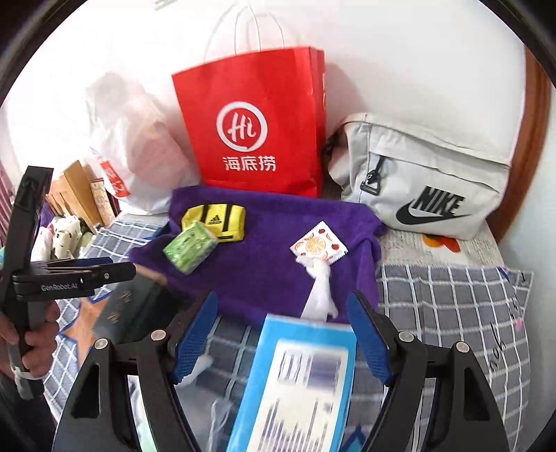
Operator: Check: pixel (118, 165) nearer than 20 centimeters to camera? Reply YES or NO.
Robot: NO
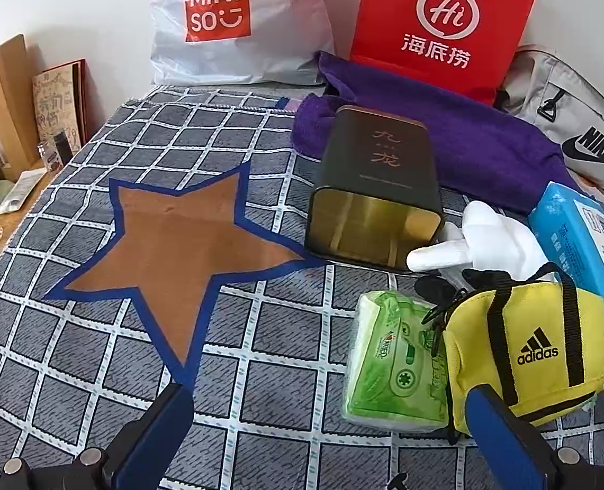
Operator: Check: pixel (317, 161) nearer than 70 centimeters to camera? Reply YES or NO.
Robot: YES
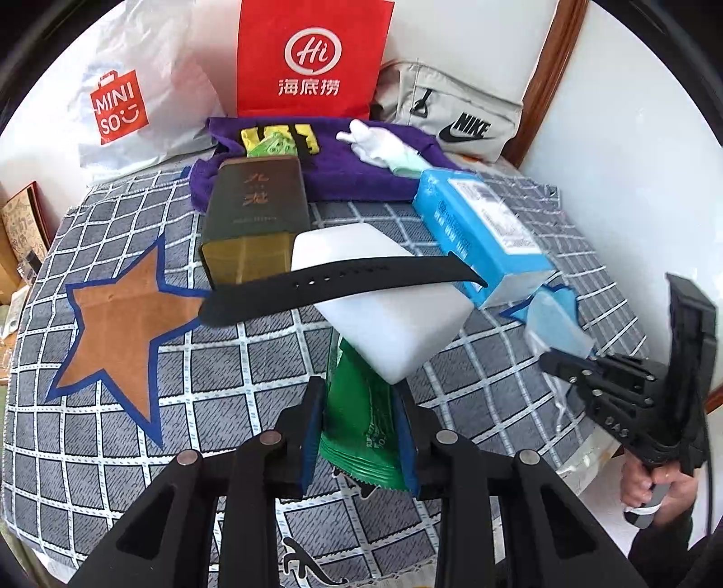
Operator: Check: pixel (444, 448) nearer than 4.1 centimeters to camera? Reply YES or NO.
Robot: NO
